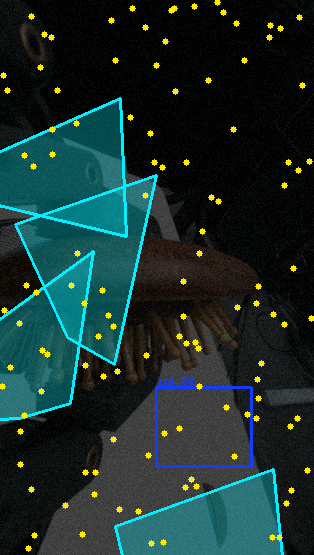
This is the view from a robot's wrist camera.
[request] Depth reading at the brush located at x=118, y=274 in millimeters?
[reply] about 63 mm
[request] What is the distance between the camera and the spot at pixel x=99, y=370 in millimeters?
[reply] about 85 mm
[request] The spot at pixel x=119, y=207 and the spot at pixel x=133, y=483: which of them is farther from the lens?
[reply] the spot at pixel x=133, y=483
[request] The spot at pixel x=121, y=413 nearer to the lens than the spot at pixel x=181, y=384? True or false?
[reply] true
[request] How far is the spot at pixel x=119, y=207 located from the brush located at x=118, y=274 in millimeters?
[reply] about 23 mm
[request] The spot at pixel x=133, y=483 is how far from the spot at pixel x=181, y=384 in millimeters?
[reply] about 124 mm
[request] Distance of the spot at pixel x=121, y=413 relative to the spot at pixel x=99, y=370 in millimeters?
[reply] about 14 mm
